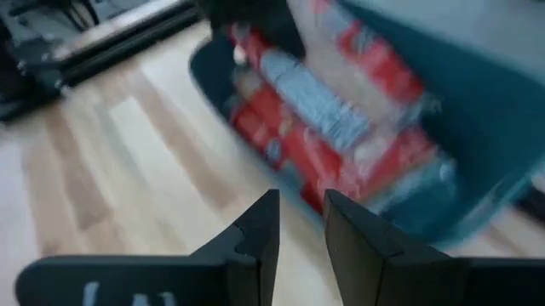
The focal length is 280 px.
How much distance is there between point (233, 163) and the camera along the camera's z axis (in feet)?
1.138

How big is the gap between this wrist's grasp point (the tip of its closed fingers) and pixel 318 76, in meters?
0.155

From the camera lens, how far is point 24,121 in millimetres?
462

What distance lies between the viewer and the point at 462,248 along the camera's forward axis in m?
0.253

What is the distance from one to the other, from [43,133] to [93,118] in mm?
80

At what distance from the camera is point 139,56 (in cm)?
53.3

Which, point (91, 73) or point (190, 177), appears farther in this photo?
point (91, 73)

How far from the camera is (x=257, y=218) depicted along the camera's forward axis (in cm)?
7.9

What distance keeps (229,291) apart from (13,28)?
0.567m

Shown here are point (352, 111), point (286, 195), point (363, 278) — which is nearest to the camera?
point (363, 278)

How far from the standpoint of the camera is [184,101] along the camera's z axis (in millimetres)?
433

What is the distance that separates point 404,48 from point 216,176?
25.0 centimetres

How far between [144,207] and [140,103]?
20.1 cm

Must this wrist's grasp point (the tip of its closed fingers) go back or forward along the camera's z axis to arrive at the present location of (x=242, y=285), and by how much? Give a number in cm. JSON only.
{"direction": "back", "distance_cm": 6.3}

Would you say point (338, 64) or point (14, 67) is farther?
point (14, 67)

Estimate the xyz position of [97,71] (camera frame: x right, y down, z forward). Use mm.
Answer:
(-329, -154, 508)

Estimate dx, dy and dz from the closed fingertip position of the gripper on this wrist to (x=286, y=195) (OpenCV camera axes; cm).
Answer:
(0.3, 2.7, 20.0)

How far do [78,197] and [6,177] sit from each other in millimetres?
140

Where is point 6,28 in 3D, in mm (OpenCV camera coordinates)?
(-387, -182, 396)

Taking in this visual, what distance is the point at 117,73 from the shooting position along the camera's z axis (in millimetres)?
511

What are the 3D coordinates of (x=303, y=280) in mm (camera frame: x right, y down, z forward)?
(27, 116, 254)

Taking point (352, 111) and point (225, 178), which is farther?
point (225, 178)

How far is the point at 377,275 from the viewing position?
60 mm

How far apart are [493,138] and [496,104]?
31 millimetres

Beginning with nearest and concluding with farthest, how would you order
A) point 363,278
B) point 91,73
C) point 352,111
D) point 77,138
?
point 363,278 < point 352,111 < point 77,138 < point 91,73

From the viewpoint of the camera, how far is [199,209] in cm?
31.3

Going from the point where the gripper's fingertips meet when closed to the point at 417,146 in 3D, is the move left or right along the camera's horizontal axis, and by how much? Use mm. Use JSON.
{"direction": "right", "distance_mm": 102}
